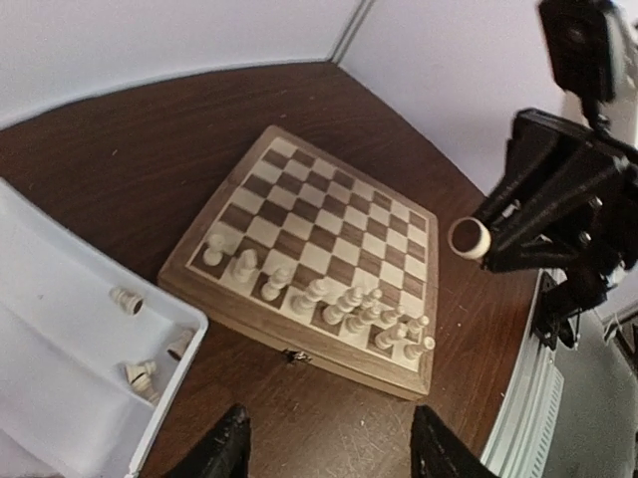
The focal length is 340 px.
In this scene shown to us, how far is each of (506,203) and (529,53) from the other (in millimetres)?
662

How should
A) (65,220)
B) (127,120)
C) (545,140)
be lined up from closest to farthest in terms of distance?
(545,140)
(65,220)
(127,120)

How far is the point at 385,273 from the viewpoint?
38.5 centimetres

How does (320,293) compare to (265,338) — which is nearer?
(265,338)

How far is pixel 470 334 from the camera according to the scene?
0.43 m

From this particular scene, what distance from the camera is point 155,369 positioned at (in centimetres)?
23.6

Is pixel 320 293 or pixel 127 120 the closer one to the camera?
pixel 320 293

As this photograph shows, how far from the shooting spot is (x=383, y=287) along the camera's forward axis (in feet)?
1.22

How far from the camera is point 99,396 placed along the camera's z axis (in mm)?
205

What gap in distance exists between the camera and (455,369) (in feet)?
1.25

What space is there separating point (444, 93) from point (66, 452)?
0.88 metres

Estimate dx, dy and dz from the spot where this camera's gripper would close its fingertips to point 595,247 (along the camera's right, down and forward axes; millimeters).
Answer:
(142, -54, 48)

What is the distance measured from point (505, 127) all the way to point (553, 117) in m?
0.59

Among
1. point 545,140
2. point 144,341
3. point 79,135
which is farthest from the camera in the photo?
point 79,135

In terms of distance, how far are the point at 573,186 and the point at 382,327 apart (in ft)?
0.83

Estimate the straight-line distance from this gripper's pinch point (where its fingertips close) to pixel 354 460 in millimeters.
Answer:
228

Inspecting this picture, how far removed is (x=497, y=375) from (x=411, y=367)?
0.18 metres

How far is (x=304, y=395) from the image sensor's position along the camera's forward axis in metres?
0.29

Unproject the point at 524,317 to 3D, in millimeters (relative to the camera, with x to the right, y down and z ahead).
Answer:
(344, 120, 513)

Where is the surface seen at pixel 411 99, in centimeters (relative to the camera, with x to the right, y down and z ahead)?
(20.5, -37.2, 76.1)

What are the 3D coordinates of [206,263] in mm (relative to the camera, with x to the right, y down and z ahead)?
(-111, 13, 294)

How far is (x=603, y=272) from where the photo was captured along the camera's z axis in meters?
0.14

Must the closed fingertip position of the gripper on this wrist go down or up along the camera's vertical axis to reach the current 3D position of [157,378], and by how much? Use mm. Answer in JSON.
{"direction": "down", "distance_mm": 53}

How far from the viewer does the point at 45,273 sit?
0.23 metres

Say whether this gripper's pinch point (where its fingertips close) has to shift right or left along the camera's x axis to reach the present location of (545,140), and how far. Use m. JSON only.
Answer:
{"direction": "right", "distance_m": 0.107}

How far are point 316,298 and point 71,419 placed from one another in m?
0.25

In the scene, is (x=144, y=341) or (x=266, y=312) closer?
(x=144, y=341)
